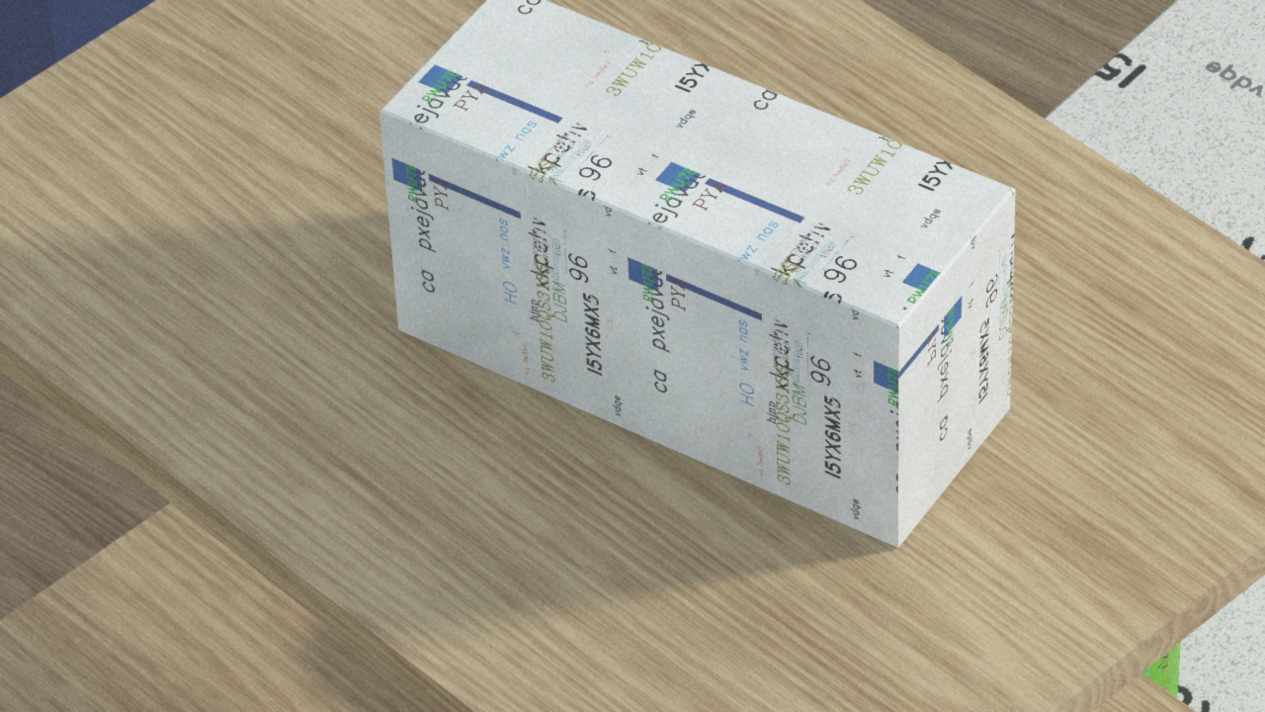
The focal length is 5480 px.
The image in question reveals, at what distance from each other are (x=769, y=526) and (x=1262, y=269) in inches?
7.30

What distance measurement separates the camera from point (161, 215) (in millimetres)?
1721

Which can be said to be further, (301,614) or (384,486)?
(301,614)

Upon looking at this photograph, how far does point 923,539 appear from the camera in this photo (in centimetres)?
161.4

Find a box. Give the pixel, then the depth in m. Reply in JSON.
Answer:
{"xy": [702, 261], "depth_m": 1.576}

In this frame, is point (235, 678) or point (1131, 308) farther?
point (235, 678)

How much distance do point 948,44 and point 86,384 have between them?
6.517ft

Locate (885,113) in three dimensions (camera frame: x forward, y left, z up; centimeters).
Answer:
(174.4, -8.0, 7.7)

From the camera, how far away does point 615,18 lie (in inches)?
70.07

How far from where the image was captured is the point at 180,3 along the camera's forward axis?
5.878ft

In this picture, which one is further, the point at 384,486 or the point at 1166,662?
the point at 1166,662

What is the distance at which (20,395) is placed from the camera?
3408 millimetres

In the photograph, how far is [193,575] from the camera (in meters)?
1.918

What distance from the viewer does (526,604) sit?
5.252 feet

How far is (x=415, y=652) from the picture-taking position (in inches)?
62.56

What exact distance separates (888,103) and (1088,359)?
13.0cm

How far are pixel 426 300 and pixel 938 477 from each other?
168 millimetres

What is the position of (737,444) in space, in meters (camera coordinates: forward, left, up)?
(1.622, -0.031, -0.026)
